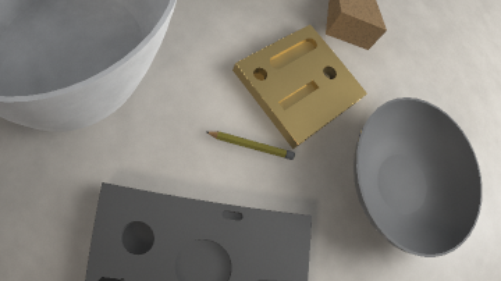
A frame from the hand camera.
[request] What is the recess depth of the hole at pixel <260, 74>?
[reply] 0.01 metres
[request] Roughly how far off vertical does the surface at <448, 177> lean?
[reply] 51 degrees
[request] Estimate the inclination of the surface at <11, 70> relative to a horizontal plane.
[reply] 0 degrees
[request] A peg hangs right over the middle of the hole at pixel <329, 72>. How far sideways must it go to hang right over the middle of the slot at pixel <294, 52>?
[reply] 0.05 metres
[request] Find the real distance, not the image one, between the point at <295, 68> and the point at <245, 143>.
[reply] 0.11 metres
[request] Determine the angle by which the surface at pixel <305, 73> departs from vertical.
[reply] 90 degrees
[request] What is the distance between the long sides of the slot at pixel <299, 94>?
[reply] 0.01 metres
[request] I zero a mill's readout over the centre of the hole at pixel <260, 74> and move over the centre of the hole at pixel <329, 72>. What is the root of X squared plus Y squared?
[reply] 0.09 metres
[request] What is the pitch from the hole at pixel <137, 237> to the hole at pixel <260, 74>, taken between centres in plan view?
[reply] 0.22 metres
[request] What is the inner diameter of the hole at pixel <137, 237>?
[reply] 0.03 metres
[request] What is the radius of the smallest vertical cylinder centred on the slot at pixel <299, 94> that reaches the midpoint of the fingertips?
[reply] 0.23 metres
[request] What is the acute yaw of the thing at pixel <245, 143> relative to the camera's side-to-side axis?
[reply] 11 degrees
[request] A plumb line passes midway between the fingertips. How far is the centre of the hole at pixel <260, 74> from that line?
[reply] 0.23 metres
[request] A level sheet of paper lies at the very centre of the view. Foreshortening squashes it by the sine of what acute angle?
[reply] 66 degrees
